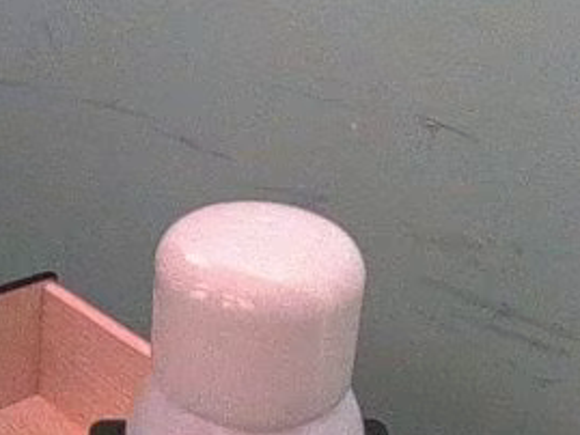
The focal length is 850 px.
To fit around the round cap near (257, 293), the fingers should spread 3.1 centimetres.
